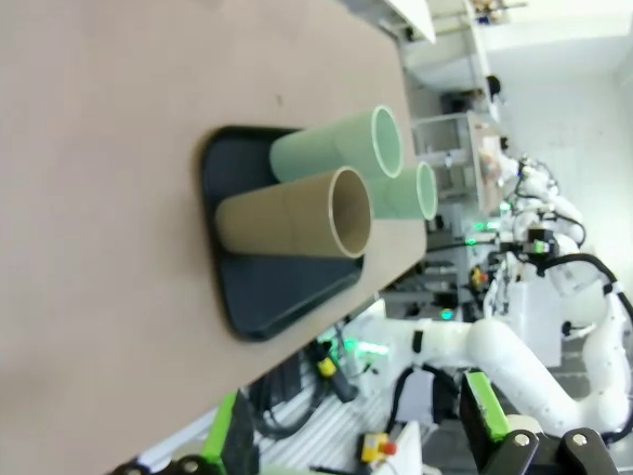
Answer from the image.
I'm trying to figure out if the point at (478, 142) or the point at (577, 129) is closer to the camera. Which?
the point at (478, 142)
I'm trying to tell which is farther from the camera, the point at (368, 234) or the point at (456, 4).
the point at (456, 4)
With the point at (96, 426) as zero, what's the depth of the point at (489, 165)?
~180 centimeters
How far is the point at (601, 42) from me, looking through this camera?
~279 centimeters
